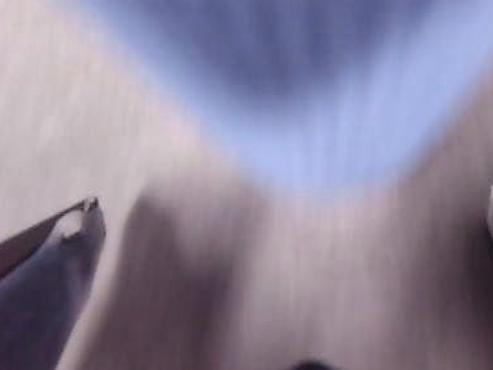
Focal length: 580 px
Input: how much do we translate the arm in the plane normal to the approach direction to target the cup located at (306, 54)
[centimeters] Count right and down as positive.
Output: (+0, -4)
